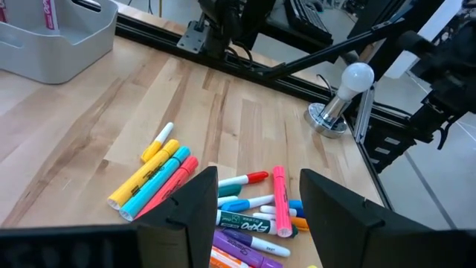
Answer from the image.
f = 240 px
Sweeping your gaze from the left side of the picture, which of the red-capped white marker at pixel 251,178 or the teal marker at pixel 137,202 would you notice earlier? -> the teal marker
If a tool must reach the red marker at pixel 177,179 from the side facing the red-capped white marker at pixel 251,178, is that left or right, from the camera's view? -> right
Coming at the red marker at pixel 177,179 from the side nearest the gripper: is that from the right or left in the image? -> right
